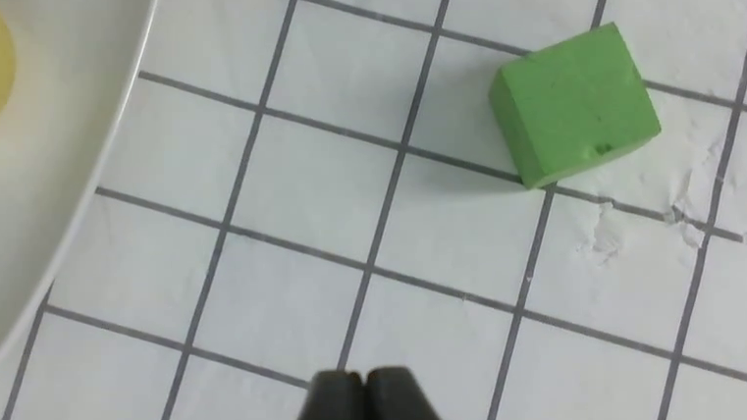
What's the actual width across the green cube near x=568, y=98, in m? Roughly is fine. 0.04 m
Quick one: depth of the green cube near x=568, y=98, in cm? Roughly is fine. 25 cm
